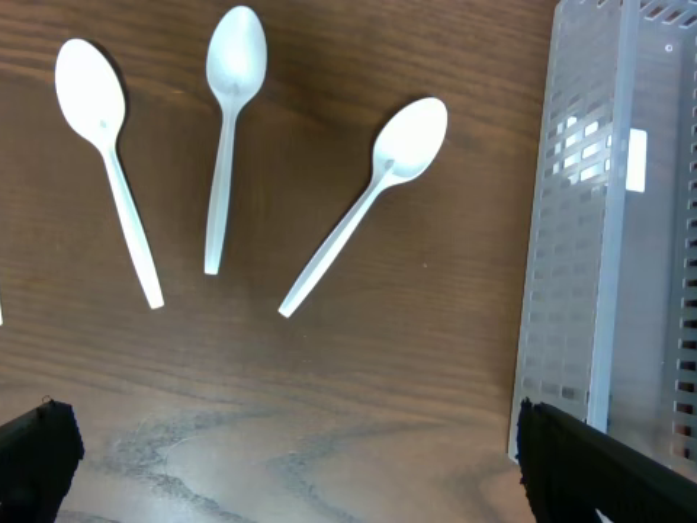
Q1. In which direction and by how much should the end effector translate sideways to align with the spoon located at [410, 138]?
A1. Right 7.6 centimeters

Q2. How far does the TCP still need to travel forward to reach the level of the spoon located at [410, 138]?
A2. 23.8 centimeters

